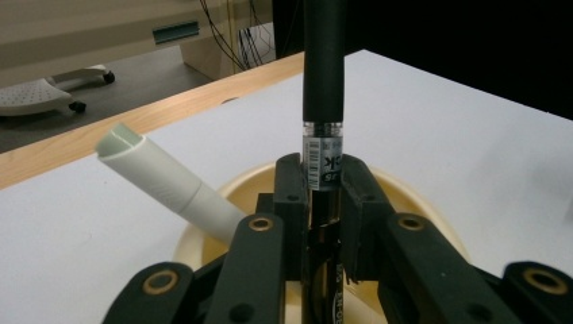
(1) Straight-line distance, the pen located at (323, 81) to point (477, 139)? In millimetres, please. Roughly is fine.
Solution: Straight line: 297 mm.
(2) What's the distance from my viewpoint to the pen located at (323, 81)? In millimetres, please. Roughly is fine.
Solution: Somewhere near 83 mm.
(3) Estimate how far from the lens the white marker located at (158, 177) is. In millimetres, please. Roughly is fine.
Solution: The depth is 80 mm.
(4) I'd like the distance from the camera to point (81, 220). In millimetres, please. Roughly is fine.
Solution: It's about 221 mm away.
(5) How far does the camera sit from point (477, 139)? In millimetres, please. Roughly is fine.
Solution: Estimated at 309 mm.
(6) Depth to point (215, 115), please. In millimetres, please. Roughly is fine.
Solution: It's about 336 mm away.
